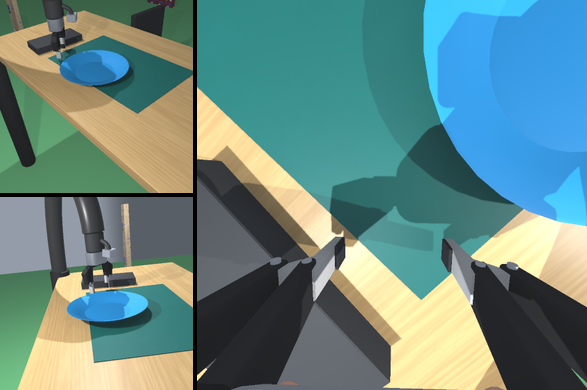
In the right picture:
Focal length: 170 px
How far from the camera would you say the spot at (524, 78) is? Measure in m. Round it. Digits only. 0.11
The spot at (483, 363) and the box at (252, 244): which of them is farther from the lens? spot at (483, 363)
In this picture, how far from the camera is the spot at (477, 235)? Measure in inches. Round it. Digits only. 5
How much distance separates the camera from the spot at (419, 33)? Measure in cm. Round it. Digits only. 11
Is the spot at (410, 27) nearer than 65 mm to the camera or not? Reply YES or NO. NO
